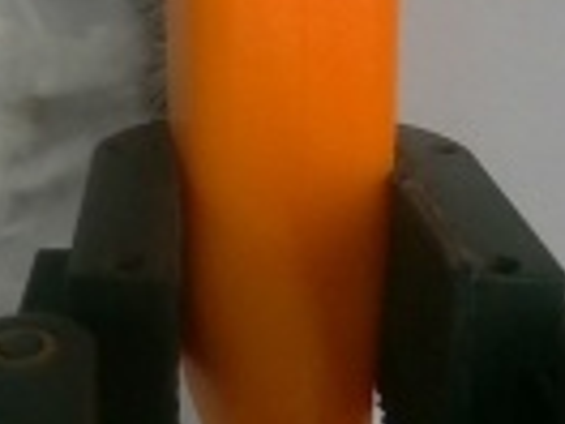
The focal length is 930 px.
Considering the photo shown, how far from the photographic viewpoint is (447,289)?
0.08m

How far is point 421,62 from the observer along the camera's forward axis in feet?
0.57

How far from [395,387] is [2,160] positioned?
0.10 metres

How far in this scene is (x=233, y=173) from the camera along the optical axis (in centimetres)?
9.1

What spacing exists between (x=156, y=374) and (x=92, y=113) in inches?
3.73

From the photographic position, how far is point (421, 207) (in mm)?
88

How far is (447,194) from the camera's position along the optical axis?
0.297 ft

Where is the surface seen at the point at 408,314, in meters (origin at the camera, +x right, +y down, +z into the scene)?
(0.011, 0.009, 0.089)

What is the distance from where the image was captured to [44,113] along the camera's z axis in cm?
16.2

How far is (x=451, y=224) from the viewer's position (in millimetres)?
85

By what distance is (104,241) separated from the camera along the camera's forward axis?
0.264ft

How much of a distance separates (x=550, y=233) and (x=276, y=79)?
0.10 m

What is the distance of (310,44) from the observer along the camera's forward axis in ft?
0.29

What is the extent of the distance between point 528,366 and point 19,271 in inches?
4.16

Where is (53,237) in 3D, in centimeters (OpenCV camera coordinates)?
(-4.1, 0.4, 16.2)

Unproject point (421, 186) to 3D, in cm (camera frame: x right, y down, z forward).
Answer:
(1.3, -0.3, 9.2)
